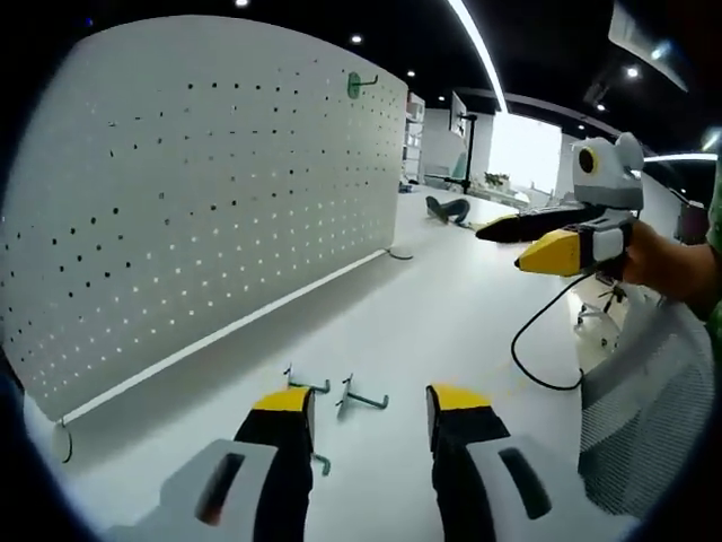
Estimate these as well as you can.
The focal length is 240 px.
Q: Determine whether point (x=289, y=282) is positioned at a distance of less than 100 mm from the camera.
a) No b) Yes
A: a) No
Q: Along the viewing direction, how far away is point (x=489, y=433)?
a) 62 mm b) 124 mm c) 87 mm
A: a) 62 mm
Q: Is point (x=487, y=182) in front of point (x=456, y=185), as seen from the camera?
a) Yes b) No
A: b) No
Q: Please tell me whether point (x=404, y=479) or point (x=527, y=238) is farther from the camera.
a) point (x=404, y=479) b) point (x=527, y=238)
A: b) point (x=527, y=238)
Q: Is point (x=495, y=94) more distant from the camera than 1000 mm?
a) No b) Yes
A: b) Yes
